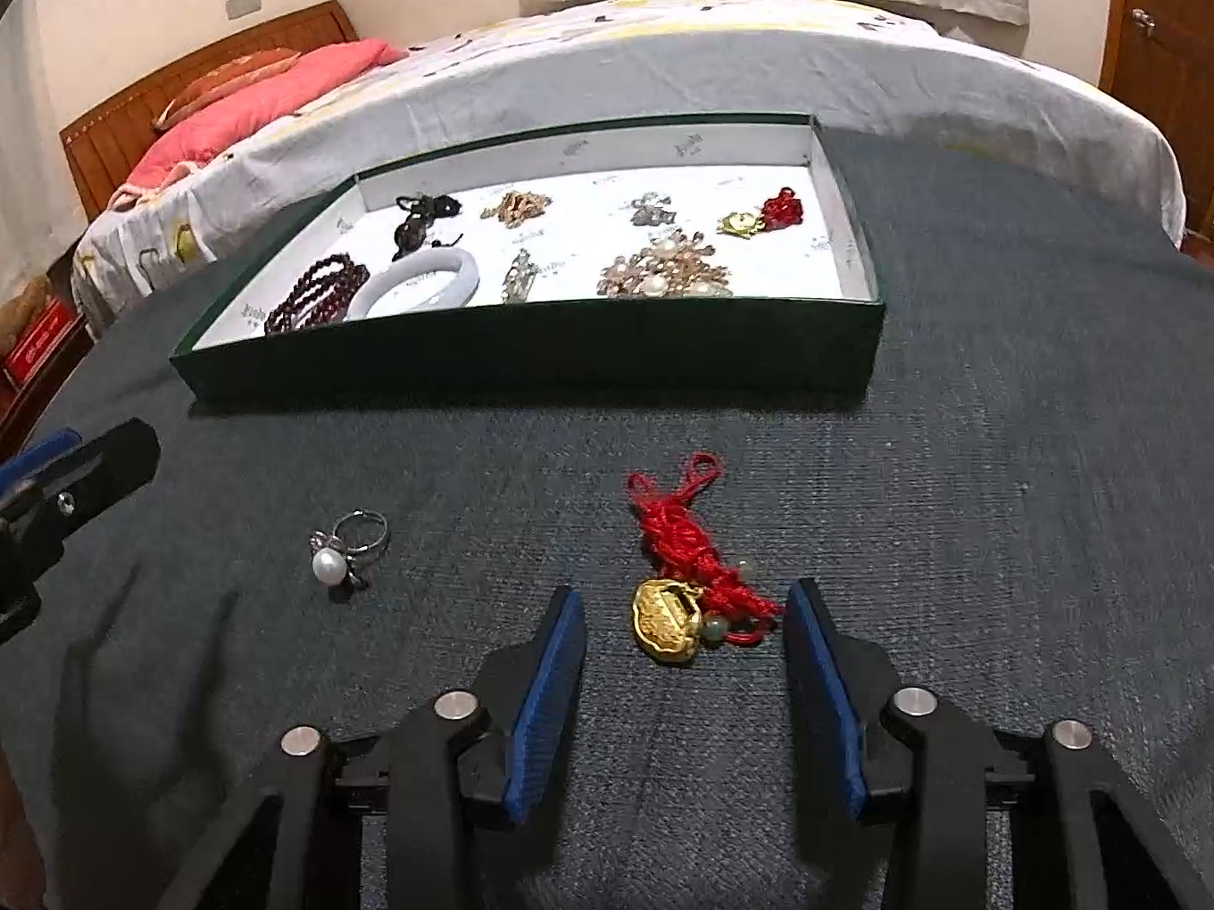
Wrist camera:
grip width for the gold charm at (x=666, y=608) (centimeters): 1.6
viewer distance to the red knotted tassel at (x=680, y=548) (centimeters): 13.0
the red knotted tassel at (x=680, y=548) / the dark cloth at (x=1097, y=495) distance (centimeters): 13.2
